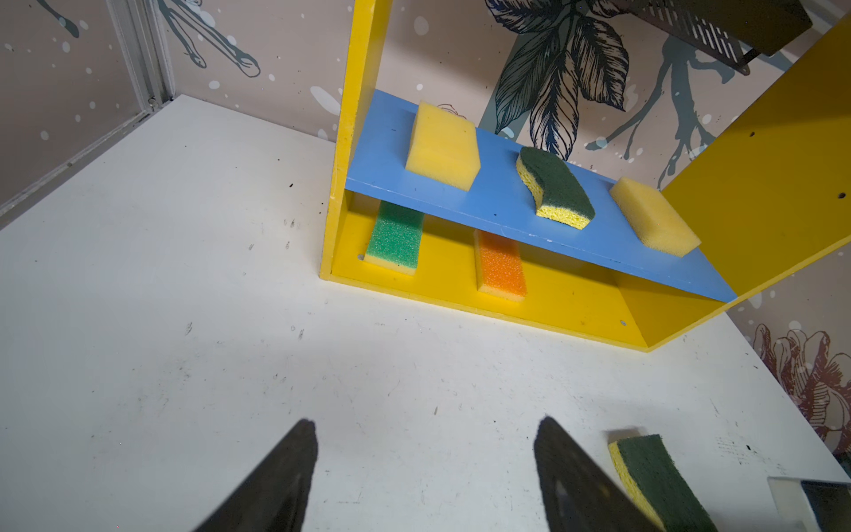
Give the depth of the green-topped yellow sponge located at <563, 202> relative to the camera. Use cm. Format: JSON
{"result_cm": 32.2}
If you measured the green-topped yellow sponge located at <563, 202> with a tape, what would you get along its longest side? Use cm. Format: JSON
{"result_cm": 11.4}
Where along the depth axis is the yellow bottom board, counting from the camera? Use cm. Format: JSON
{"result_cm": 47.3}
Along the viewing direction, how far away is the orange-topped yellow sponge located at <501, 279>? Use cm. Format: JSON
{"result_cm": 42.0}
